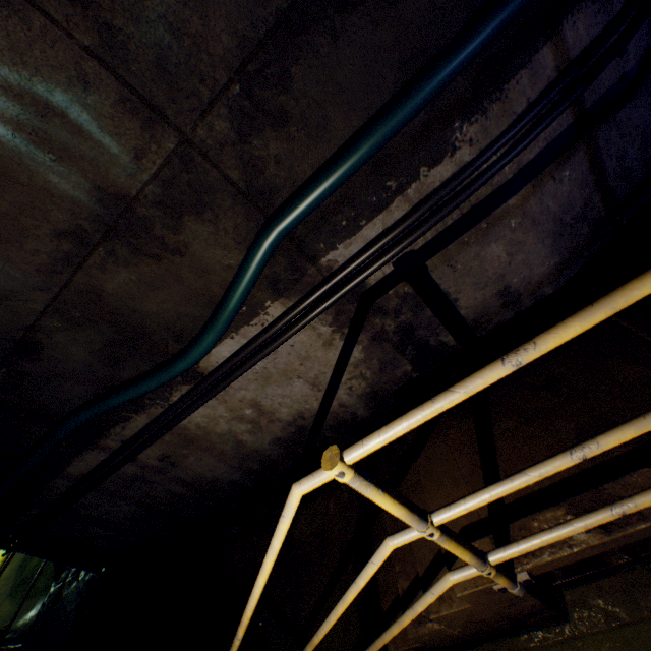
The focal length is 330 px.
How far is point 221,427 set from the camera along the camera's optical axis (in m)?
2.90

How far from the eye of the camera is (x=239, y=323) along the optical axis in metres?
2.31

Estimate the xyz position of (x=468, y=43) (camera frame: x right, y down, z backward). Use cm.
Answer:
(64, -126, -146)

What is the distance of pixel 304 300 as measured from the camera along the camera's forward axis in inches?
84.7

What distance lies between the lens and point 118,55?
1.33 meters

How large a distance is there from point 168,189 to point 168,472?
2723 millimetres

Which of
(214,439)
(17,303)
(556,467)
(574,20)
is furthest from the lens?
(214,439)

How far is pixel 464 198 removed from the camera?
1841 millimetres

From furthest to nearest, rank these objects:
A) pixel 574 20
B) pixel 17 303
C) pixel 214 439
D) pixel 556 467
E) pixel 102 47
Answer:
pixel 214 439 > pixel 17 303 > pixel 574 20 > pixel 102 47 > pixel 556 467

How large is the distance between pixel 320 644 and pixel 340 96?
3.89 meters

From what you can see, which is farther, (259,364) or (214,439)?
(214,439)

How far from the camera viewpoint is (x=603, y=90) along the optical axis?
1.88 metres

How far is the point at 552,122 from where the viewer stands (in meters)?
1.77

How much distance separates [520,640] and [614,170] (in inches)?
117

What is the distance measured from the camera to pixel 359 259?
200 centimetres

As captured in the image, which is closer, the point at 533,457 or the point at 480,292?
the point at 533,457

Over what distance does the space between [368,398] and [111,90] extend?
2.51 metres

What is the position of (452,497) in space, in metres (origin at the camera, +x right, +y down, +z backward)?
(0.73, 1.00, -1.88)

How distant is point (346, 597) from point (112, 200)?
7.42ft

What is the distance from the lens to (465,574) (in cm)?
138

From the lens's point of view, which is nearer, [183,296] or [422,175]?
[422,175]

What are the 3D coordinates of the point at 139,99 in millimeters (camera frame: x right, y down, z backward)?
(-828, -1010, -1452)

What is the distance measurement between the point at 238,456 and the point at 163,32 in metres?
3.05
